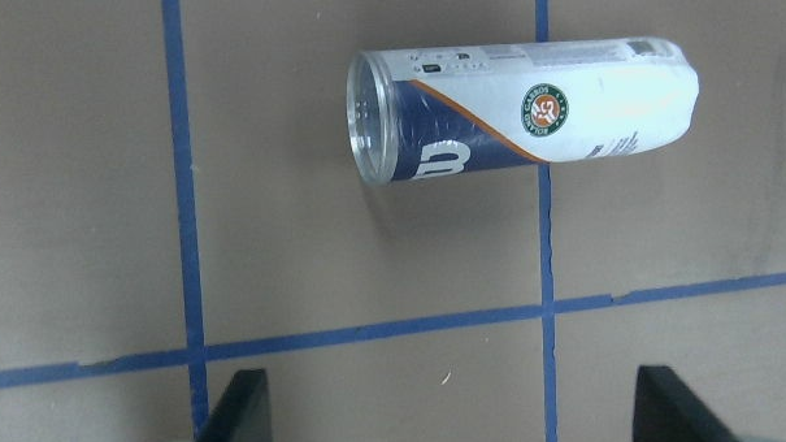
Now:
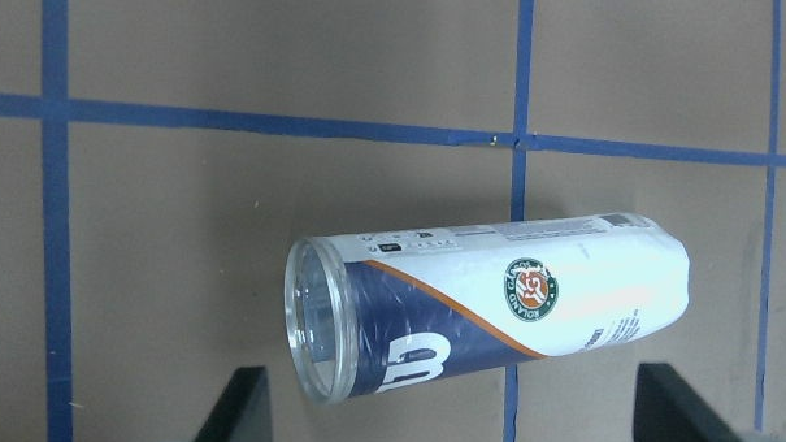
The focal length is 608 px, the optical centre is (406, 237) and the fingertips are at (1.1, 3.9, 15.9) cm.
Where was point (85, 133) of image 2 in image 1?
out of view
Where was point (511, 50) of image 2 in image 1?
out of view
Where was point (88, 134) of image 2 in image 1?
out of view
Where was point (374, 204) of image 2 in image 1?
[418, 21]
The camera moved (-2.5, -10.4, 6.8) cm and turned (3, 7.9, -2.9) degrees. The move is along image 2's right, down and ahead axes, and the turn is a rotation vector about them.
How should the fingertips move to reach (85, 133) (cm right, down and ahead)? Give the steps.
In image 1: out of view, so can't triangulate
Depth by eye: about 26.7 cm
Right of the camera = (x - centre x) * depth / focal length = (85 - 406) * 26.7 / 608 = -14.1 cm
Down from the camera = (y - centre y) * depth / focal length = (133 - 237) * 26.7 / 608 = -4.6 cm
Offset = (right, down, depth) - fingertips = (-14.1, -4.6, 26.7) - (1.1, 3.9, 15.9) = (-15.2, -8.5, 10.8) cm
Between the fingers? no
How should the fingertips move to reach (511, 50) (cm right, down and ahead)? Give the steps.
In image 1: out of view, so can't triangulate
Depth by eye: about 36.4 cm
Right of the camera = (x - centre x) * depth / focal length = (511 - 406) * 36.4 / 608 = 6.3 cm
Down from the camera = (y - centre y) * depth / focal length = (50 - 237) * 36.4 / 608 = -11.2 cm
Offset = (right, down, depth) - fingertips = (6.3, -11.2, 36.4) - (1.1, 3.9, 15.9) = (5.2, -15.1, 20.5) cm
Between the fingers? no
